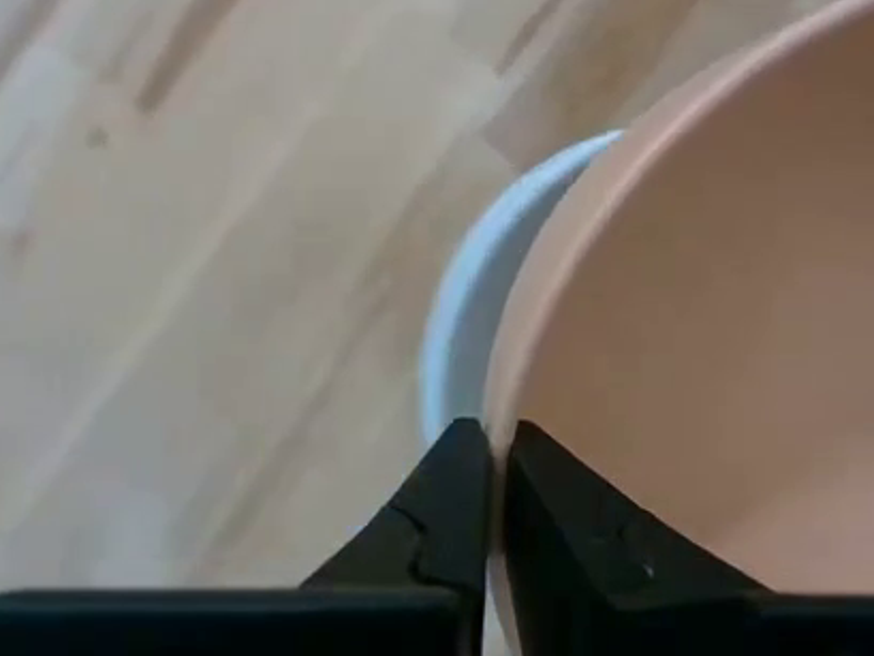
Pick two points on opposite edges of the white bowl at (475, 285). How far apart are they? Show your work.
Physical size ≈ 11.8 cm
Opposite edges: (421, 431), (556, 154)
Size in pixels = √((556 − 421)² + (431 − 154)²) = 308 px
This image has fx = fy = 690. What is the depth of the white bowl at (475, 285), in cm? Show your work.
Depth = focal length × physical size ÷ size in pixels = 690 × 11.8 ÷ 308 = 26.4 cm
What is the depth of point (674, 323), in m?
0.12
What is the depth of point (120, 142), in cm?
23.4
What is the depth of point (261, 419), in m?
0.26
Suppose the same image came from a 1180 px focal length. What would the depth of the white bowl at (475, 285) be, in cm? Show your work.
Depth = focal length × physical size ÷ size in pixels = 1180 × 11.8 ÷ 308 = 45.2 cm
